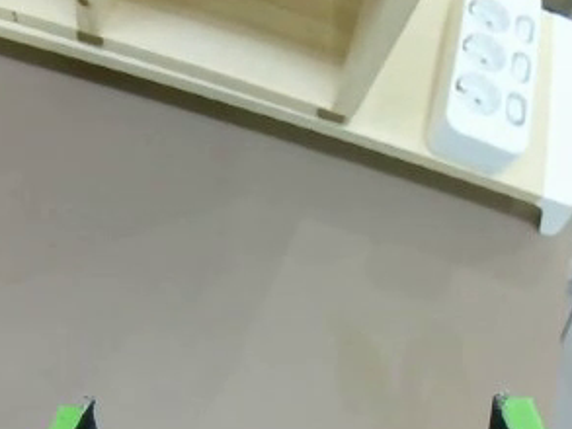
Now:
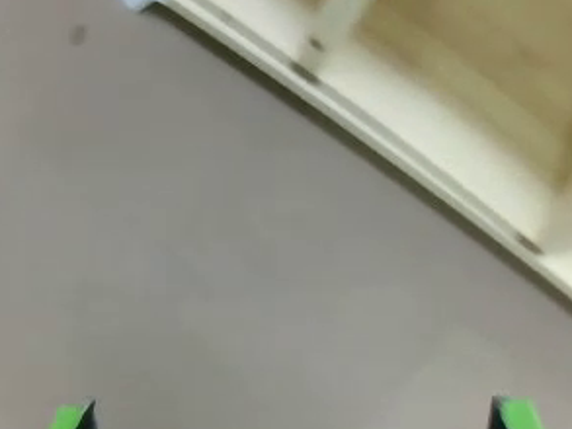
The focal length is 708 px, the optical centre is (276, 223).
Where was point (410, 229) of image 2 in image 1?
[232, 149]
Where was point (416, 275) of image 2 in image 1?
[250, 187]
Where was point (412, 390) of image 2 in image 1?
[281, 287]
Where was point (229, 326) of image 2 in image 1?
[93, 277]
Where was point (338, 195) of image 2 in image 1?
[159, 141]
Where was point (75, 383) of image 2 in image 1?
out of view
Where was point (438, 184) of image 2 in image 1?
[234, 93]
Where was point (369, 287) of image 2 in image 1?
[210, 208]
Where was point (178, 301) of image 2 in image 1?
[42, 268]
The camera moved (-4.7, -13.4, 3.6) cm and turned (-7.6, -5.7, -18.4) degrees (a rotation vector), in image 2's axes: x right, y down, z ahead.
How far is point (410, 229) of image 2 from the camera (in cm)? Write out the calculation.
Match in image 1: (232, 149)
Lens distortion: small
With the camera's turn undone = (232, 149) rotated by (7.6, 5.7, 18.4) degrees = (343, 55)
Parallax in y = 55 - 229 = -174 px
Pixels from centre = 55 - 223 = -168 px
Depth = (focal length * move down - pixels from centre * move ahead) / parallax = (708 * (-13.4) - (-168) * 3.6) / (-174) = (-9487.2 - (-604.8)) / (-174) = -8882.4 / (-174) = 51.0 cm
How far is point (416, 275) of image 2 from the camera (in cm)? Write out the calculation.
Match in image 1: (250, 187)
Lens distortion: small
With the camera's turn undone = (250, 187) rotated by (7.6, 5.7, 18.4) degrees = (348, 98)
Parallax in y = 98 - 275 = -177 px
Pixels from centre = 98 - 223 = -125 px
Depth = (focal length * move down - pixels from centre * move ahead) / parallax = (708 * (-13.4) - (-125) * 3.6) / (-177) = (-9487.2 - (-450)) / (-177) = -9037.2 / (-177) = 51.1 cm
